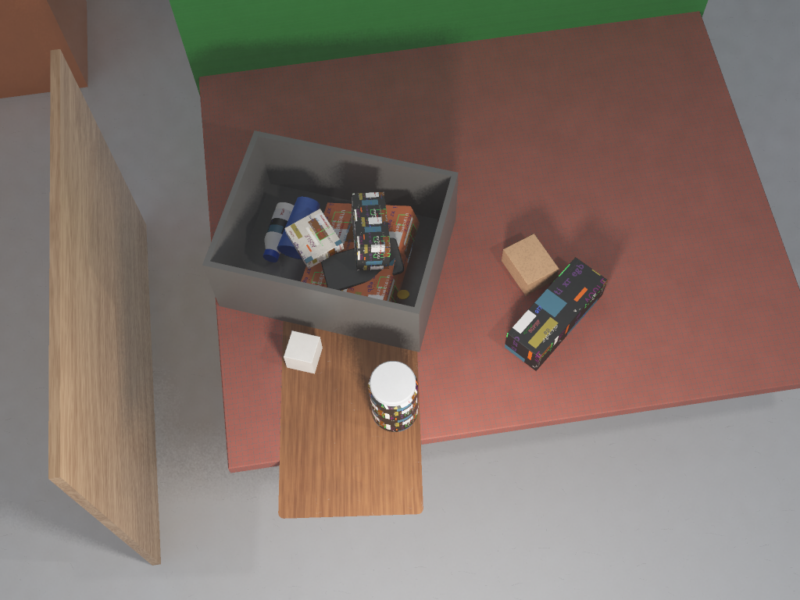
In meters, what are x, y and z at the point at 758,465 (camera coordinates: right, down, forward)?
(0.857, 0.394, 2.419)

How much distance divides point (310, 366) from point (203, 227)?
99.9 centimetres

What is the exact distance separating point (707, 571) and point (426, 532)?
0.65 m

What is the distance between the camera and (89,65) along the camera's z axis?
9.812 ft

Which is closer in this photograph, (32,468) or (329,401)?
(329,401)

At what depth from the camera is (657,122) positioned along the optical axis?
6.992 ft

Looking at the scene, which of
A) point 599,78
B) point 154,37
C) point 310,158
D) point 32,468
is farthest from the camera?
point 154,37

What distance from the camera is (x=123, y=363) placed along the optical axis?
226.3 cm

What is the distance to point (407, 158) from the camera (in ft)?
6.91

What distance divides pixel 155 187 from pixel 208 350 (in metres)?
0.53

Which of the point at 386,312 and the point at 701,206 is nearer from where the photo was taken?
the point at 386,312

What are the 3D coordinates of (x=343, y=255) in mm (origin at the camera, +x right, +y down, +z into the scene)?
(-105, -84, 1888)

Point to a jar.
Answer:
(394, 396)

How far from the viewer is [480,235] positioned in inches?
79.58

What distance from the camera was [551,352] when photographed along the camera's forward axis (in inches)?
74.94

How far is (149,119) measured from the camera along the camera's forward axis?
290.1 cm

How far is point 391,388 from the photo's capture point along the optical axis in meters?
1.73

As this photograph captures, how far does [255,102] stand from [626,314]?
0.90m
